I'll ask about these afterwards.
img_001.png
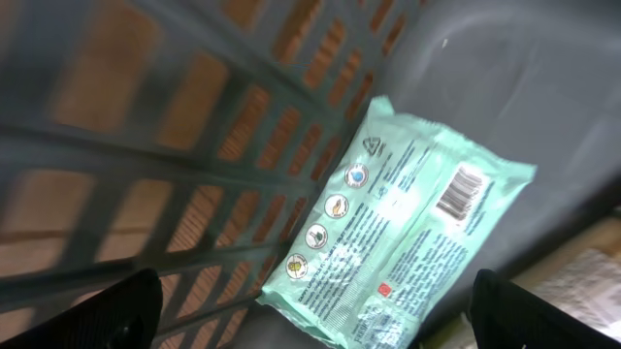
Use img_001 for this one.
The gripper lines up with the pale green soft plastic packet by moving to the right.
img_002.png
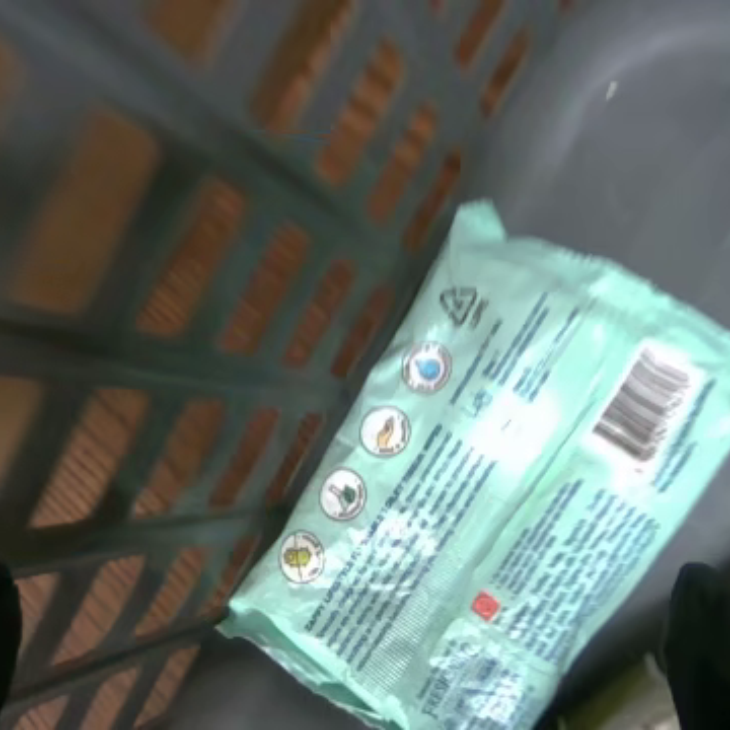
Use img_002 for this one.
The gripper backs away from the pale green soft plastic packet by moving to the left.
